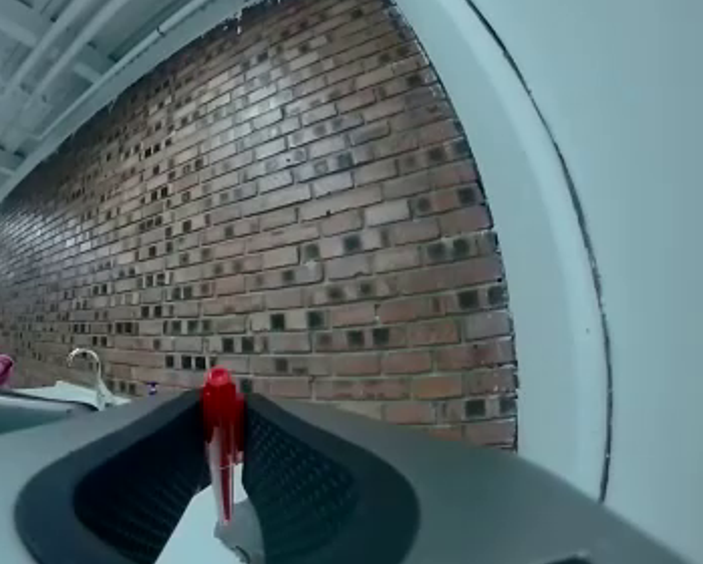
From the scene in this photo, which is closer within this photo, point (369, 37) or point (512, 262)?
point (512, 262)

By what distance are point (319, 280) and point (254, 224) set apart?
0.879ft

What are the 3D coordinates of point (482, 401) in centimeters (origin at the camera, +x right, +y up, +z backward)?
(30.1, -26.4, -70.0)

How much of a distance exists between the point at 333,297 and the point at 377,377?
224 mm

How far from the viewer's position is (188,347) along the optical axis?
0.88 meters

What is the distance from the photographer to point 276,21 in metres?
0.92

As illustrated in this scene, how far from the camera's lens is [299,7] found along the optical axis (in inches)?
35.60

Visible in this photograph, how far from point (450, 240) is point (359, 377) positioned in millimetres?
387

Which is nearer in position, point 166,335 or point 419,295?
point 419,295

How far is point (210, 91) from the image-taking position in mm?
963

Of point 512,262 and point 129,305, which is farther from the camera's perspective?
point 129,305

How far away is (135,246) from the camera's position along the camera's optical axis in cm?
98.4

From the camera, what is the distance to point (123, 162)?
3.464 feet

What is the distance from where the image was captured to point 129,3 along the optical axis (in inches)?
37.74

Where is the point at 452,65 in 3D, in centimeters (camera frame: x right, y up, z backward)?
(26.0, 46.8, -62.0)

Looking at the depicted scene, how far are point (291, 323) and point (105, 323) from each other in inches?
33.86

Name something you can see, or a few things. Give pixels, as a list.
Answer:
- thin red pen [222, 452]

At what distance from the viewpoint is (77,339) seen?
103.2 cm
